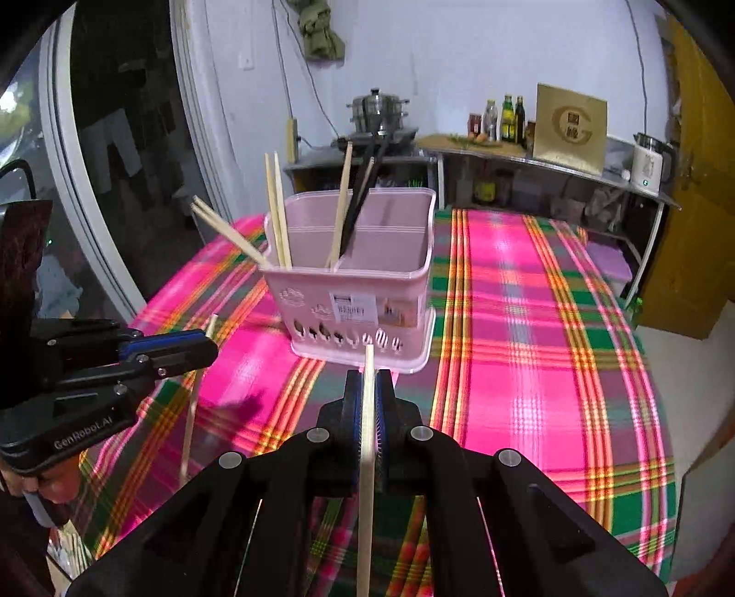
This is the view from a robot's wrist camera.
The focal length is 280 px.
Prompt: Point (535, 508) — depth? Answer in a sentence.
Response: From the lens, point (535, 508) is about 4.7 cm away.

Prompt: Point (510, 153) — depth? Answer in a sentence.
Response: From the lens, point (510, 153) is about 86.2 cm away.

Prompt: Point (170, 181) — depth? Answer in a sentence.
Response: From the lens, point (170, 181) is about 218.1 cm away.

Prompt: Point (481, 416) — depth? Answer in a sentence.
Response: From the lens, point (481, 416) is about 21.3 cm away.

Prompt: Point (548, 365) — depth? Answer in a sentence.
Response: From the lens, point (548, 365) is about 23.6 cm away.

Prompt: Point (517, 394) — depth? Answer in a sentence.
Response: From the lens, point (517, 394) is about 22.1 cm away.

